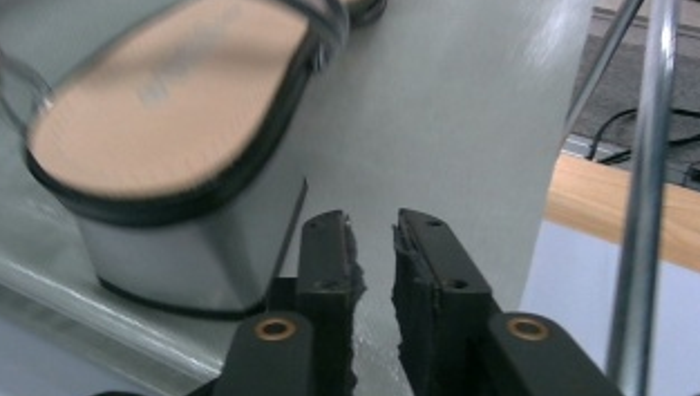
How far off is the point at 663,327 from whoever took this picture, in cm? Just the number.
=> 32.0
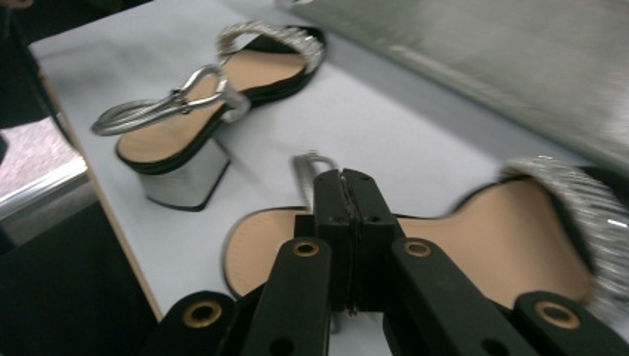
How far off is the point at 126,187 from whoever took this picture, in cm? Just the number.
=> 25.6
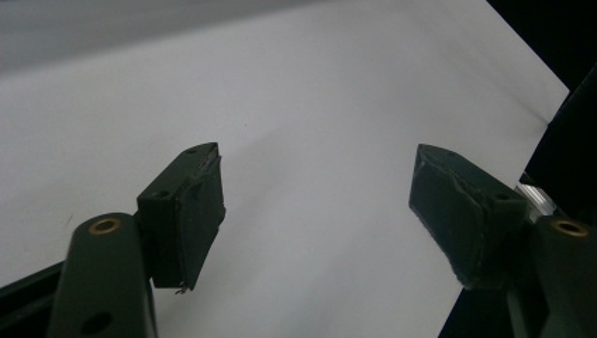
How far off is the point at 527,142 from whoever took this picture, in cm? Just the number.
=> 33.0
